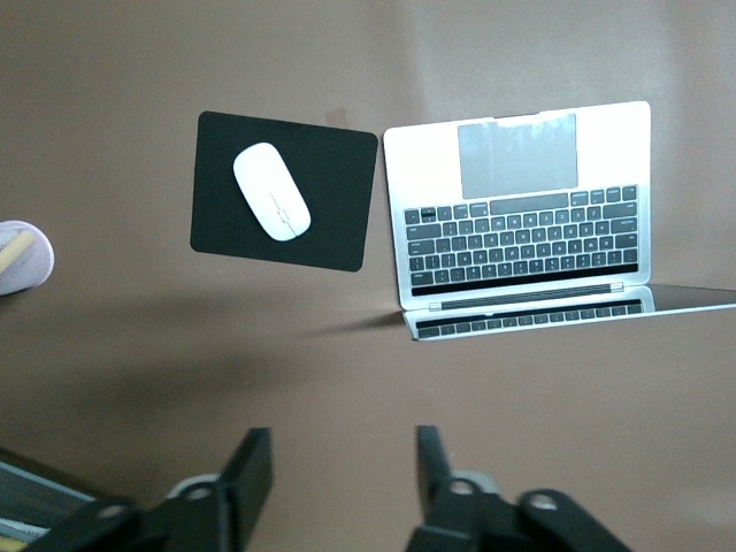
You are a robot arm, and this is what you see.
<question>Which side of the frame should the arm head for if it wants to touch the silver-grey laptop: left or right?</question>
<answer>right</answer>
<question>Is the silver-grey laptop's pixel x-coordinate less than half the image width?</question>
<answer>no</answer>
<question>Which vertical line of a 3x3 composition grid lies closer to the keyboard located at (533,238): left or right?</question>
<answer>right</answer>
